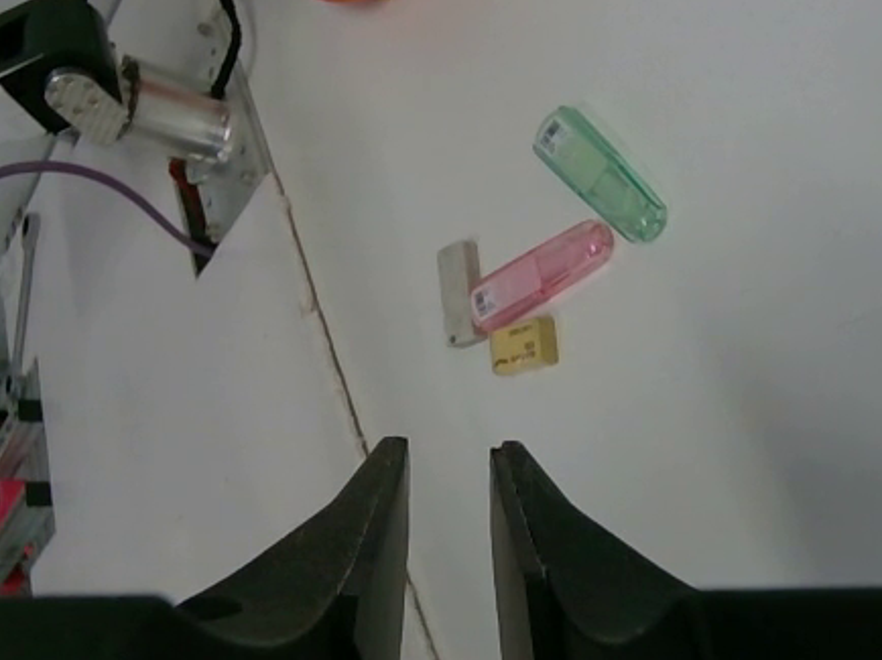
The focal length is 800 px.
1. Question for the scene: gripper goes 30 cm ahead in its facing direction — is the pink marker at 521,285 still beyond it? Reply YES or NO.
NO.
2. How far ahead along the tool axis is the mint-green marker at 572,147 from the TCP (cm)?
~23.3 cm.
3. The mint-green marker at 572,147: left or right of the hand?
Right.
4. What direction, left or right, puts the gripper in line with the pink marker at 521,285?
Right.
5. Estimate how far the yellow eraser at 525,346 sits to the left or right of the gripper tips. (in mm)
35 mm right.
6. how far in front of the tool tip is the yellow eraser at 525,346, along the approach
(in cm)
~17.1 cm.
